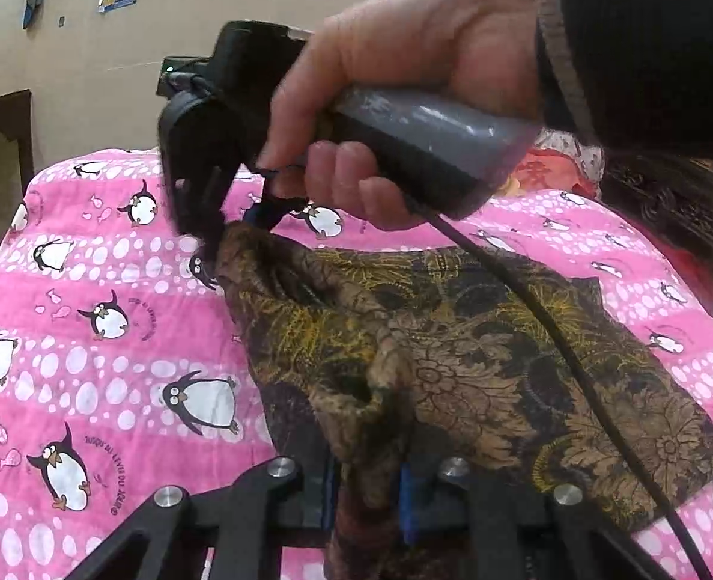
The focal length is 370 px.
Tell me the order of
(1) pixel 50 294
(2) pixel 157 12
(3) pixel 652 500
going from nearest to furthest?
(3) pixel 652 500
(1) pixel 50 294
(2) pixel 157 12

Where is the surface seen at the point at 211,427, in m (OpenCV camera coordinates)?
(-0.088, 0.082, 0.198)

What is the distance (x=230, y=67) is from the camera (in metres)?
0.125

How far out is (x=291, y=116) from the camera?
131 mm

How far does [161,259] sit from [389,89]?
0.888ft

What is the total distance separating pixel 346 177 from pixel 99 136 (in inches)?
59.66

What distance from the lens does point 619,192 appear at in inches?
42.98

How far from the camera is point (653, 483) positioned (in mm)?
167

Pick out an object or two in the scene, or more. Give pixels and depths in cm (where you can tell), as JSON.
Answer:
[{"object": "pink penguin blanket", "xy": [71, 376], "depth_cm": 19.5}, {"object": "dark sleeve", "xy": [691, 39]}, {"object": "black cable", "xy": [582, 376]}, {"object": "dark wooden cabinet", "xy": [2, 114]}, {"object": "brown-and-gold patterned garment", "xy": [492, 365], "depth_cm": 25.1}]

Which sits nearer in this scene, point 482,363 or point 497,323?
point 482,363

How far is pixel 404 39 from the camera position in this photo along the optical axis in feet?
0.317

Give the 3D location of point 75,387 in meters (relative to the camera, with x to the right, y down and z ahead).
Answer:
(-0.191, 0.064, 0.190)

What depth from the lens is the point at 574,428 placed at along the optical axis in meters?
0.211

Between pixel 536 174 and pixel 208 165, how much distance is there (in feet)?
3.063

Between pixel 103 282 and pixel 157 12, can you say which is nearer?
pixel 103 282

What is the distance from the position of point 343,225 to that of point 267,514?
31.2 centimetres

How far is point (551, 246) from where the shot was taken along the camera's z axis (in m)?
0.457

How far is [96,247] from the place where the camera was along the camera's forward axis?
0.966 feet
